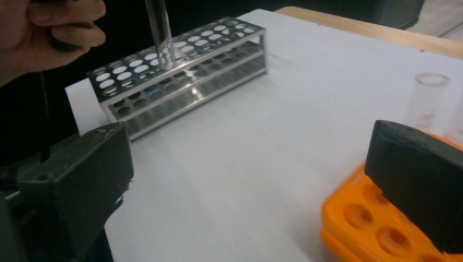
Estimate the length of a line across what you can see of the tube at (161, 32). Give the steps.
Physical size ≈ 2.5 cm
Edge pixels: (151, 35), (171, 31)
Size in pixels = sqrt((171 - 151)^2 + (35 - 31)^2) = 20 px
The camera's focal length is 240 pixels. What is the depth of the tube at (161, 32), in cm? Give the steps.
Depth = focal length * physical size / size in pixels = 240 * 2.5 / 20 = 30.0 cm
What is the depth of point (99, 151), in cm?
6.8
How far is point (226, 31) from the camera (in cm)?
35.8
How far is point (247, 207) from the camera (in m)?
0.226
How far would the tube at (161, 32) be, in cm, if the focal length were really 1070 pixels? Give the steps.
Depth = focal length * physical size / size in pixels = 1070 * 2.5 / 20 = 133.8 cm
